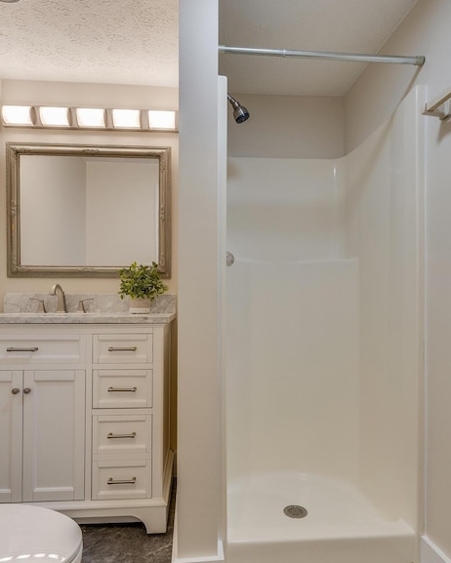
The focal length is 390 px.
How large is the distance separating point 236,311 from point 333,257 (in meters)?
0.69

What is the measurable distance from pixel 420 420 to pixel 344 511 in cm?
64

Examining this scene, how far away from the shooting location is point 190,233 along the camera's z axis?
1.38 meters

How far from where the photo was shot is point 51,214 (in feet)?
7.64

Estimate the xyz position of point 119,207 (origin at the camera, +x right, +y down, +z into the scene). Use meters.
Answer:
(-0.62, -0.43, 2.34)

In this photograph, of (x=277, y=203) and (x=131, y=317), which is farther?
(x=277, y=203)

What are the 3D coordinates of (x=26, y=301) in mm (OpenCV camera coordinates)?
(-1140, 116, 2263)

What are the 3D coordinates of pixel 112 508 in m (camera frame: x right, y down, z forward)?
(-0.51, 1.03, 1.74)

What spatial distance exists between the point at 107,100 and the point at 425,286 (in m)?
2.03

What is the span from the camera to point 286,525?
65.4 inches

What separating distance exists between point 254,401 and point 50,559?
55.7 inches

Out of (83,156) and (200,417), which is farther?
(83,156)

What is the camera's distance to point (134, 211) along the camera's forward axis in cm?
234

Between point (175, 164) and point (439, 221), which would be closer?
point (439, 221)

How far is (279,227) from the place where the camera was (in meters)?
2.39

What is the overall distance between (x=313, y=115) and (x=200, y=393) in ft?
6.23

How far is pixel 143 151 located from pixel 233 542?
79.8 inches

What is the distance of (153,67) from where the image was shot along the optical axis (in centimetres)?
219

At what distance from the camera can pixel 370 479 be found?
1.86 meters

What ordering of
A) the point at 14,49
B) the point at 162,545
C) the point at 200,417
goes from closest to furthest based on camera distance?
the point at 200,417 < the point at 162,545 < the point at 14,49

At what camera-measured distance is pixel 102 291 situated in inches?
91.2

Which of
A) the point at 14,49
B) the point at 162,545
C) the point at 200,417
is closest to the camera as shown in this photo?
the point at 200,417

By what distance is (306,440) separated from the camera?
214 cm
